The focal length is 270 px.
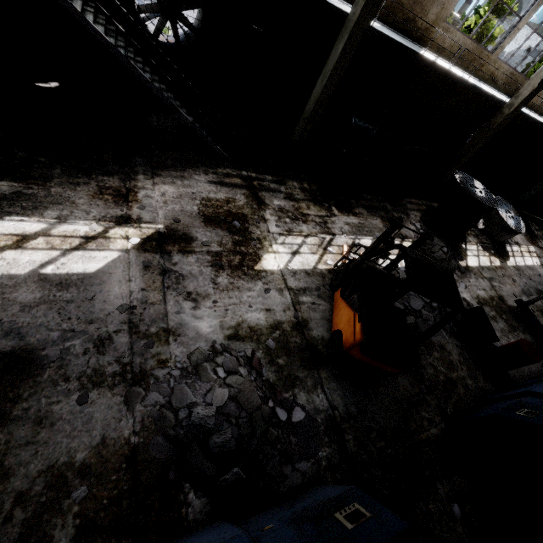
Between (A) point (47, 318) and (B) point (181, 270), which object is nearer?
(A) point (47, 318)

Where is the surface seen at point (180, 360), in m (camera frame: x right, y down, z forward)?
(-1.53, 1.49, 4.56)

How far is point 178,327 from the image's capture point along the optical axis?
4.87m

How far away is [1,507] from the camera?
299 cm

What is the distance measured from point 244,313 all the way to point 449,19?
118 feet

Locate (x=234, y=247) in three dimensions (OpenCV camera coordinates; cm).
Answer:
(-88, -58, 647)

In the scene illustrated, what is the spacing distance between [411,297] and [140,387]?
7320 millimetres

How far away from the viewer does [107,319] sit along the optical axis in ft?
14.7

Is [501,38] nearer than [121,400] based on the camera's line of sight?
No

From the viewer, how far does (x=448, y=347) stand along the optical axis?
24.1 feet

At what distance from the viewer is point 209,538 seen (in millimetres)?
2986

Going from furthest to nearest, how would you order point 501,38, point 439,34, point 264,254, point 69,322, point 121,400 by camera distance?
point 501,38
point 439,34
point 264,254
point 69,322
point 121,400

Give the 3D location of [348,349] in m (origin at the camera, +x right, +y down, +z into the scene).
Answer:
(1.43, 1.44, 5.05)

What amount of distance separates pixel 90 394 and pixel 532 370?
1142 centimetres

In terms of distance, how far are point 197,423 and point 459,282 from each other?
381 inches

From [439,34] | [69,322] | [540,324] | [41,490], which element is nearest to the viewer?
[41,490]

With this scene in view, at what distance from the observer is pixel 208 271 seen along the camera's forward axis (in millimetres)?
5801

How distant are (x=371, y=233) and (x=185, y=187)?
19.9 feet

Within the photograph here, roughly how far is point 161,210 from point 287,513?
19.4ft

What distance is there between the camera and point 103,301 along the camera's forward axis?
4633 millimetres

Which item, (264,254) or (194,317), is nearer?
(194,317)

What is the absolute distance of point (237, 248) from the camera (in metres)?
6.50

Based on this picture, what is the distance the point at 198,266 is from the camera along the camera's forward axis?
18.9 ft
